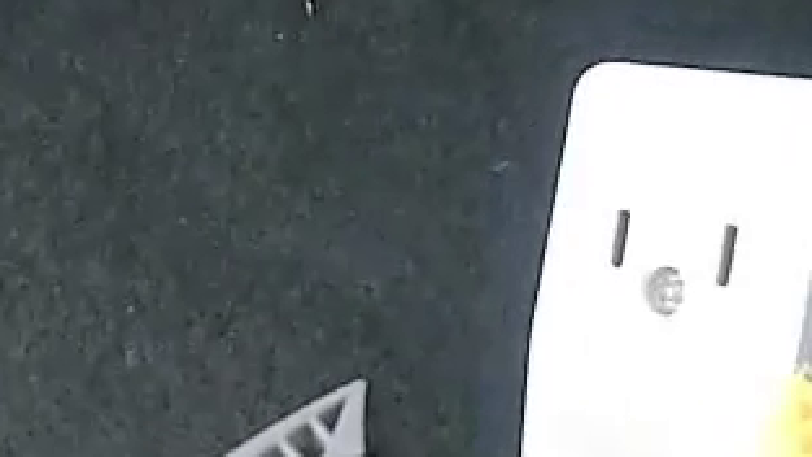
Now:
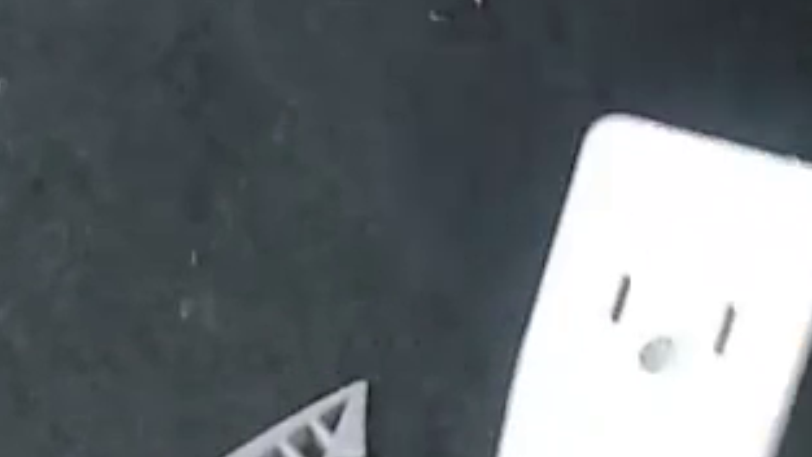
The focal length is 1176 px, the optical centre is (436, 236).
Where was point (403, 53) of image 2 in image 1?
[269, 85]
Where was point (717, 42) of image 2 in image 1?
out of view
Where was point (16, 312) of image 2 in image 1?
[8, 406]
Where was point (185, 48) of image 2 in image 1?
[101, 139]
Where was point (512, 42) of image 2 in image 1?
[353, 47]
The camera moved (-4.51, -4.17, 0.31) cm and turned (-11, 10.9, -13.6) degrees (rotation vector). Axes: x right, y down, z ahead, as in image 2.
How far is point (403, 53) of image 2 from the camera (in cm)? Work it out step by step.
In image 1: (269, 85)
Lens distortion: small
With the camera's turn undone = (269, 85) rotated by (11, -10.9, 13.6) degrees = (92, -232)
Parallax in x = 92 - 403 = -311 px
Pixels from centre = 92 - 436 = -344 px
Depth = (focal length * move right - pixels from centre * move ahead) / parallax = (1176 * (-4.51) - (-344) * 0.31) / (-311) = (-5303.76 - (-106.64)) / (-311) = -5197.12 / (-311) = 16.7 cm
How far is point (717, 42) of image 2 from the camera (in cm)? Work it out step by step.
In image 1: out of view, so can't triangulate
Estimated depth ~ 15.9 cm
